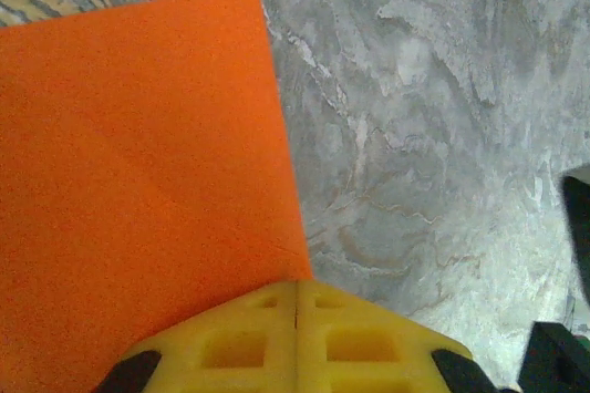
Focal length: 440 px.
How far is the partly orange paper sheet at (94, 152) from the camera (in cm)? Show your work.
Real size ≈ 4.9 cm
Opposite edges: (74, 17), (125, 349)
Size in pixels = sqrt((125 - 74)^2 + (349 - 17)^2) = 336 px
Depth = focal length * real size / size in pixels = 440 * 4.9 / 336 = 6.4 cm
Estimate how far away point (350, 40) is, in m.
0.111
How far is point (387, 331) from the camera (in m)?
0.069
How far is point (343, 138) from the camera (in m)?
0.113
